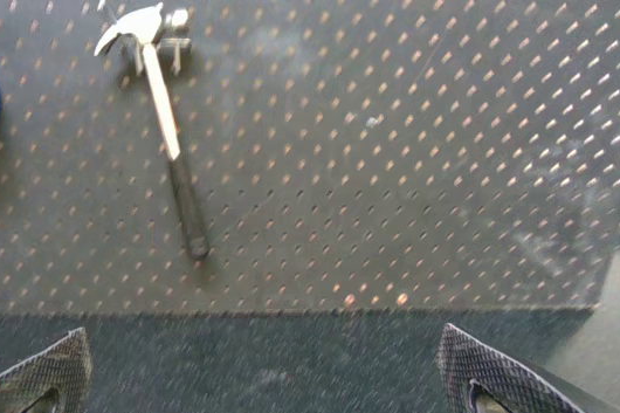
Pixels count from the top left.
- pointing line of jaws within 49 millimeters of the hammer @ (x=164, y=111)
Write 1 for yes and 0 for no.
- 0
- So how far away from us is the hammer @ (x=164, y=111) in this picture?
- about 292 millimeters
